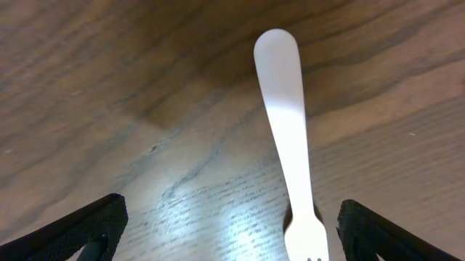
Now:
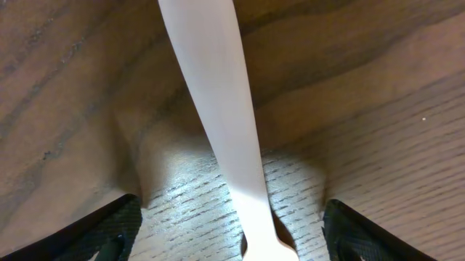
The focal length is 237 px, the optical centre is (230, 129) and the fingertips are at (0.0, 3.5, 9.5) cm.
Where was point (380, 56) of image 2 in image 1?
[384, 92]
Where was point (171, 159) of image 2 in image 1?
[242, 155]
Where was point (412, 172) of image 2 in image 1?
[405, 170]
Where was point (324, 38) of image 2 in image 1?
[350, 79]
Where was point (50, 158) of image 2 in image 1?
[156, 150]
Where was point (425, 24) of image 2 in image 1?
[411, 75]
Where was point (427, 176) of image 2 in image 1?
[415, 174]
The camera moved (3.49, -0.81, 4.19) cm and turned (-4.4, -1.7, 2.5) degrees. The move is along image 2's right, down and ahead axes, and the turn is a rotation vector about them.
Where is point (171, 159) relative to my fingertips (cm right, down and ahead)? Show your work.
Same point in image 1: (242, 155)
Lens distortion: small
Without the rotation = (242, 155) rotated by (4.4, 1.7, -2.5) degrees = (250, 136)
Parallax in x = 250 - 171 = 79 px
Pixels from centre = 250 - 230 = 20 px
Depth = (focal length * move right - pixels from centre * move ahead) / parallax = (237 * 3.49 - 20 * 4.19) / 79 = (827.13 - 83.8) / 79 = 743.33 / 79 = 9.4 cm
Right of the camera = (x - centre x) * depth / focal length = (171 - 230) * 9.4 / 237 = -2.3 cm
Down from the camera = (y - centre y) * depth / focal length = (159 - 129) * 9.4 / 237 = 1.2 cm
Offset = (right, down, depth) - fingertips = (-2.3, 1.2, 9.4) - (0.0, 3.5, 9.5) = (-2.3, -2.3, -0.1) cm
Between the fingers? no
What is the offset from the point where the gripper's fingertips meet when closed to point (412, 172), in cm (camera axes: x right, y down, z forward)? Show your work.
Same point in image 1: (405, 170)
Lens distortion: small
Without the rotation = (405, 170) rotated by (4.4, 1.7, -2.5) degrees = (416, 144)
Parallax in y = 144 - 172 = -28 px
Pixels from centre = 144 - 129 = 15 px
Depth = (focal length * move down - pixels from centre * move ahead) / parallax = (237 * (-0.81) - 15 * 4.19) / (-28) = (-191.97 - 62.85) / (-28) = -254.82 / (-28) = 9.1 cm
Right of the camera = (x - centre x) * depth / focal length = (412 - 230) * 9.1 / 237 = 7.0 cm
Down from the camera = (y - centre y) * depth / focal length = (172 - 129) * 9.1 / 237 = 1.7 cm
Offset = (right, down, depth) - fingertips = (7.0, 1.7, 9.1) - (0.0, 3.5, 9.5) = (7.0, -1.8, -0.4) cm
Between the fingers? no
